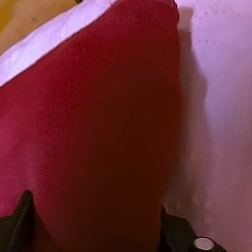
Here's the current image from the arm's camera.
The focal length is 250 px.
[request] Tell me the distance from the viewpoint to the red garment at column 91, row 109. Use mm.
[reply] Approximately 133 millimetres.
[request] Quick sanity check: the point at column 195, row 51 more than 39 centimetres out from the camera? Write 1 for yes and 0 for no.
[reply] 0
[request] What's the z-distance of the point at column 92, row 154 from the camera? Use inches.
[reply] The camera is 4.6 inches from the point at column 92, row 154.
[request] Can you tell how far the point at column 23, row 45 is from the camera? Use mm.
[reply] Approximately 470 millimetres.
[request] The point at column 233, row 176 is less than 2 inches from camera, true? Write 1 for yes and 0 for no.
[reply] 0
